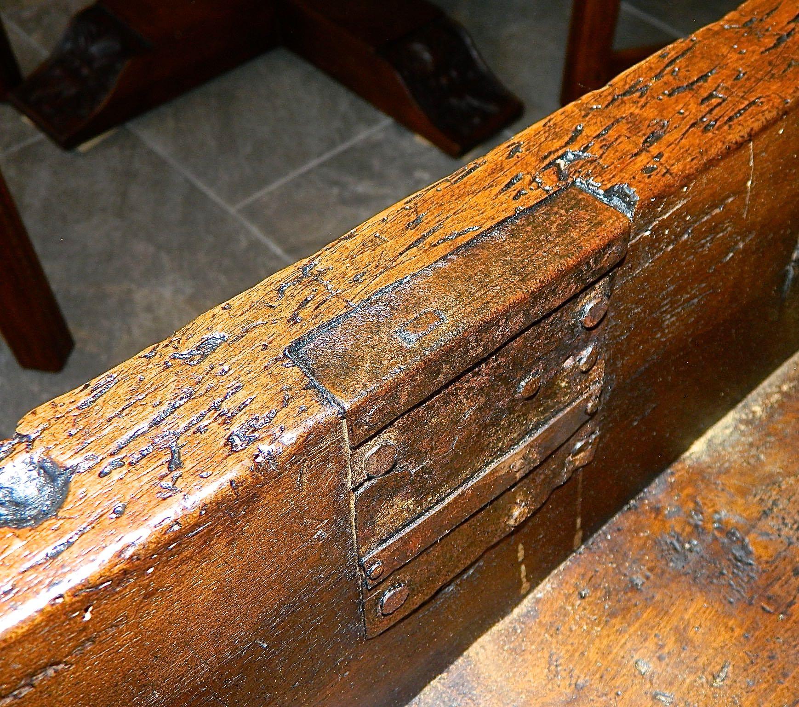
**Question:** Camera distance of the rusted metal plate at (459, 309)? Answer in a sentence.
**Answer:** From the viewpoint of this photo, the rusted metal plate at (459, 309) is 534 mm away.

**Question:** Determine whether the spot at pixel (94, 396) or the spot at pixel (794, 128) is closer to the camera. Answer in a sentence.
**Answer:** Of the spot at pixel (94, 396) and the spot at pixel (794, 128), the lower depth value goes to the spot at pixel (94, 396).

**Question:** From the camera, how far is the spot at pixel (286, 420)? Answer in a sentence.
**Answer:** The depth of the spot at pixel (286, 420) is 514 mm.

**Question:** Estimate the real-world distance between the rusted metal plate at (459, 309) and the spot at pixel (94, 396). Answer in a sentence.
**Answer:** The 3D distance between the rusted metal plate at (459, 309) and the spot at pixel (94, 396) comes to 129 mm.

